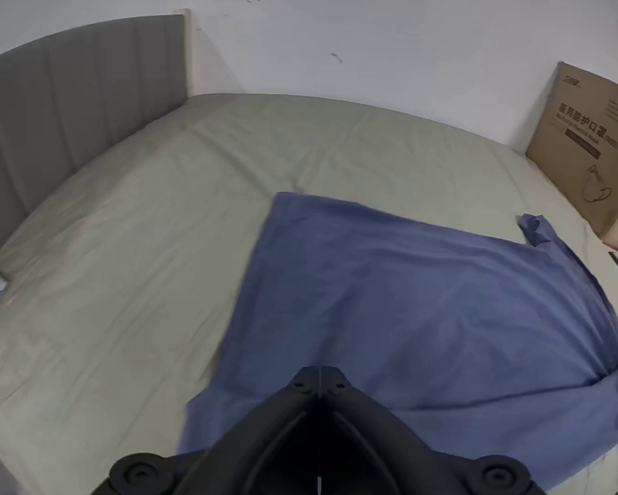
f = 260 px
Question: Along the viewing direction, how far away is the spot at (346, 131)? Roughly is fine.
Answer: 25 inches from the camera.

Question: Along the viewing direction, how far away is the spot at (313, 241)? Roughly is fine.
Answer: 13 inches from the camera.

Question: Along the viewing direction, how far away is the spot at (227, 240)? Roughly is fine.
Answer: 12 inches from the camera.

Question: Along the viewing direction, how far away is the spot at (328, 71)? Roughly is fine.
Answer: 33 inches from the camera.

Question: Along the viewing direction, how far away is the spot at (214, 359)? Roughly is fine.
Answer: 8 inches from the camera.

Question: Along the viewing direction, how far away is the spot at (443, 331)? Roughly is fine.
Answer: 10 inches from the camera.

